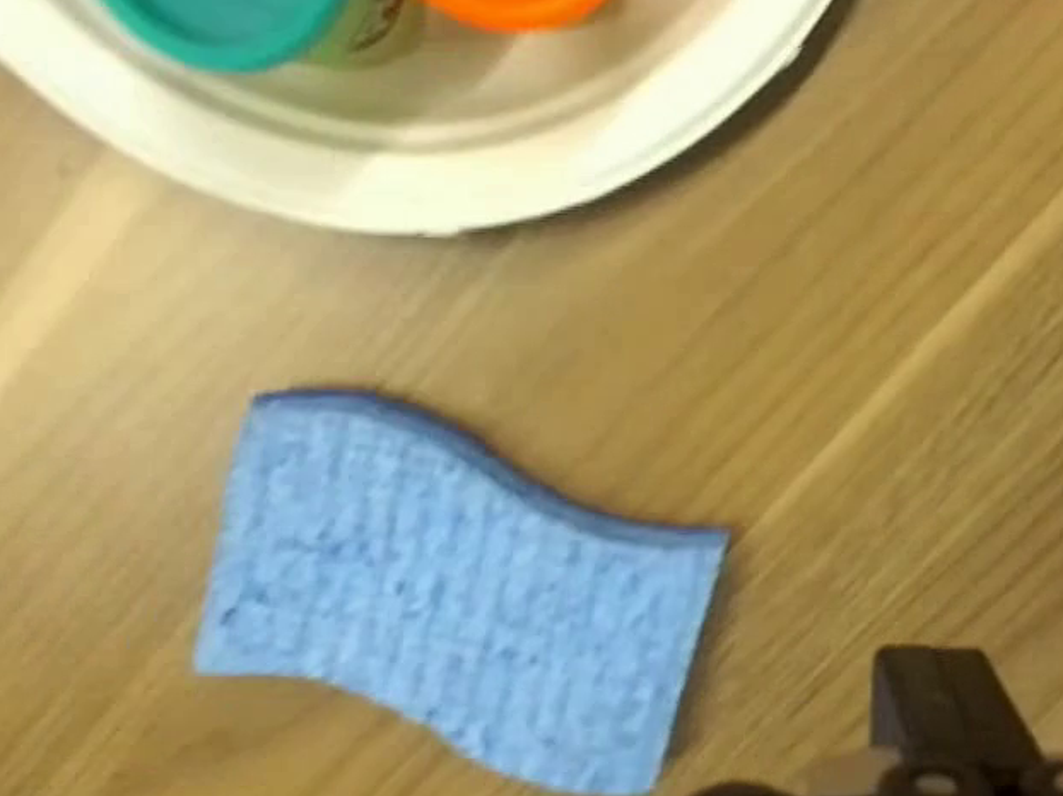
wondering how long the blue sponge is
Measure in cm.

around 11 cm

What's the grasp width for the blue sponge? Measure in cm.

around 6 cm

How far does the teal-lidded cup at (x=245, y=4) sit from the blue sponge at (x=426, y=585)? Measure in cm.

around 12 cm

